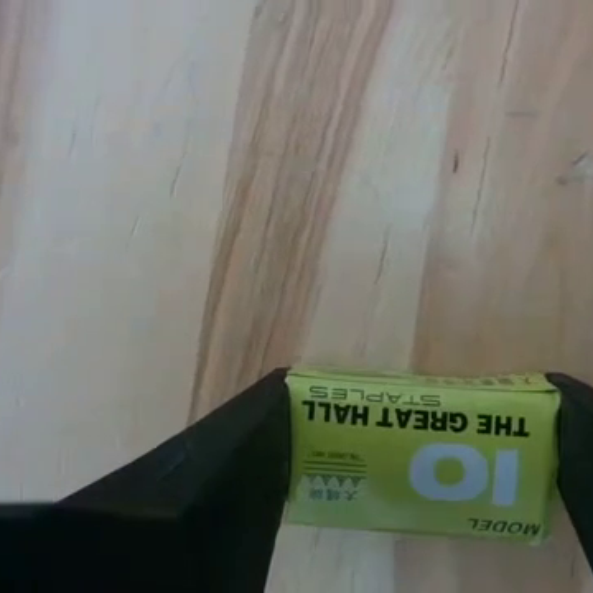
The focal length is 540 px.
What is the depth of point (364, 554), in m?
0.108
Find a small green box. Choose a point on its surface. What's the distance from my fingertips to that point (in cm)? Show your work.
Where the fingertips would meet: at (421, 393), depth ≈ 11.0 cm
Small green box: at (427, 450), depth ≈ 9.1 cm
Ahead = object depth - fingertip depth = 9.1 - 11.0 = -1.9 cm
Right of the fingertips ≈ -0.1 cm
Down from the fingertips ≈ 0.7 cm
Total distance = √(ahead² + right² + down²) = √((-1.9)² + (-0.1)² + 0.7²) = 2.0 cm
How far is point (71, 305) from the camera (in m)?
0.109
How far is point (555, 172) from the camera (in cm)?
10.8
